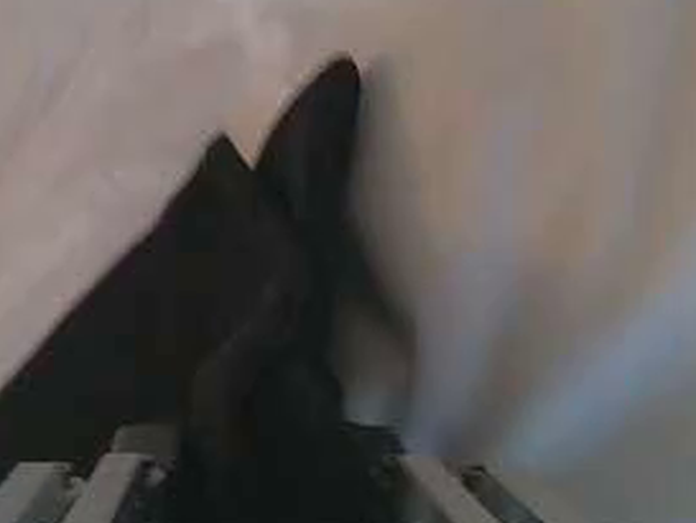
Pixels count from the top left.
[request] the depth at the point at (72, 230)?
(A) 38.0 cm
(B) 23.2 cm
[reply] (A) 38.0 cm
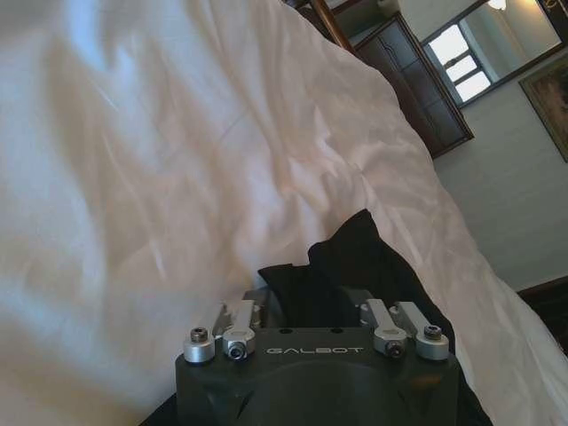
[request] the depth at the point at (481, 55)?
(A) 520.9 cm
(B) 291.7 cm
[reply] (B) 291.7 cm
